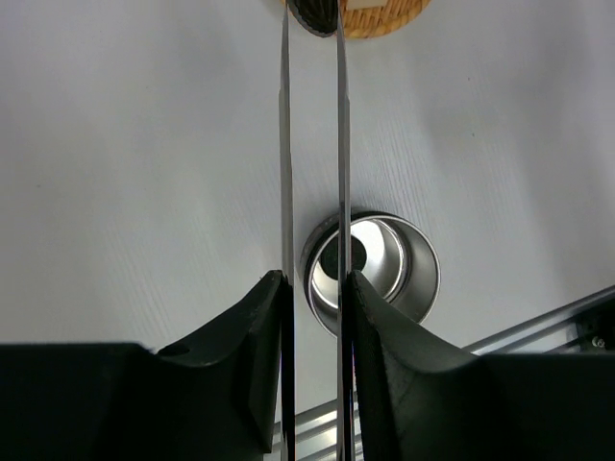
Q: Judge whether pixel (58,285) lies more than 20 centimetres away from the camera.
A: Yes.
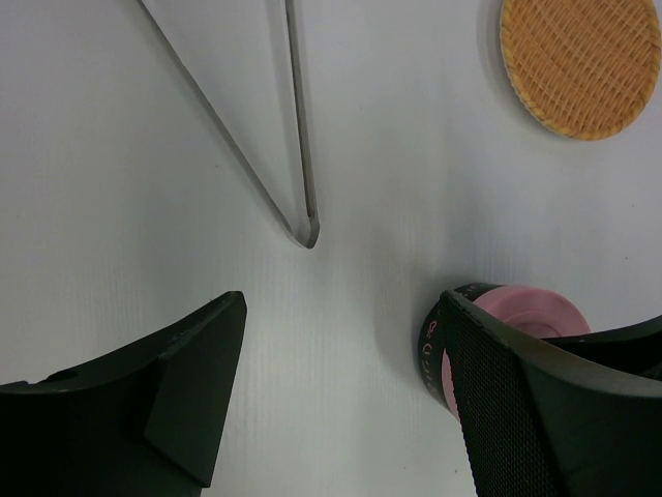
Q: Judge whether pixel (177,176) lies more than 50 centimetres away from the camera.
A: No.
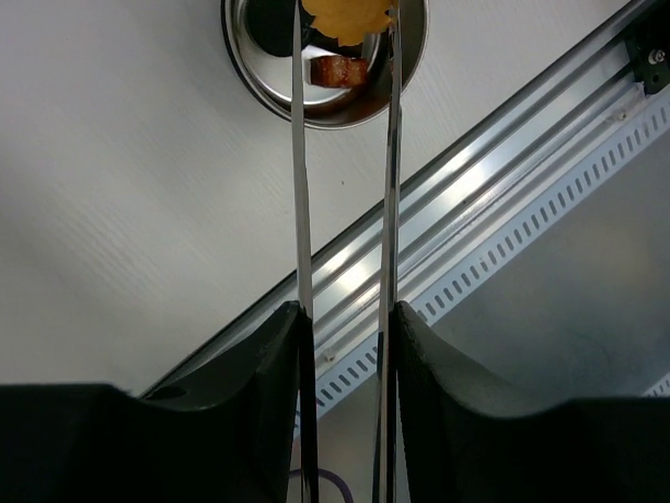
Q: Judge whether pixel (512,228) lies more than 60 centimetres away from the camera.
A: No.
